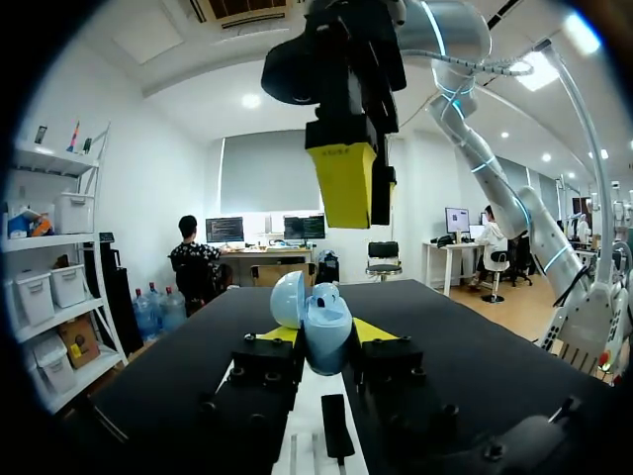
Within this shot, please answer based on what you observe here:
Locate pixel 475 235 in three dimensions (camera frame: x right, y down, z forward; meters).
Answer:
(2.156, -0.095, 2.465)

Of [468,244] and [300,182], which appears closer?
[468,244]

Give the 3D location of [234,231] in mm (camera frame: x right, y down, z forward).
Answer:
(-1226, -141, 2607)

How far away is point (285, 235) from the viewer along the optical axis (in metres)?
2.696

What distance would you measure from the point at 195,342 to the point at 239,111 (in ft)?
8.848

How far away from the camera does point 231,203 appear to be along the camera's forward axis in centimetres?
281.9

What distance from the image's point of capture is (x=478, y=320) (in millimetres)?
337

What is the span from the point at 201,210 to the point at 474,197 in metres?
4.407

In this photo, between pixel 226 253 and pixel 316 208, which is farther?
pixel 316 208

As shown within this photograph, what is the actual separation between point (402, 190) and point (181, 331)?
122.08 inches

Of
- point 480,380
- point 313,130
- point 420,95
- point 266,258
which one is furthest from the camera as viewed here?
point 266,258

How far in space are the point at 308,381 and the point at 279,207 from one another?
278.7cm

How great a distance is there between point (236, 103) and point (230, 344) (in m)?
2.577

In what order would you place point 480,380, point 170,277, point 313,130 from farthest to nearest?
point 170,277 → point 480,380 → point 313,130

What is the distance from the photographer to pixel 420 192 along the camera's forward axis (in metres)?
2.688

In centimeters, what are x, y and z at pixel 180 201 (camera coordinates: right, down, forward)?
(-192.9, -53.1, 223.0)

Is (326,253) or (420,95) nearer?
(420,95)

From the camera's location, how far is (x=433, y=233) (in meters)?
2.711

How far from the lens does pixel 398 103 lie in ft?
6.588

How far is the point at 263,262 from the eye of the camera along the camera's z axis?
8.931ft

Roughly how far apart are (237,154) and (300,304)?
10.833 feet

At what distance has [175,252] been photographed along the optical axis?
1.687m

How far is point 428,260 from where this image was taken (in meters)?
2.618
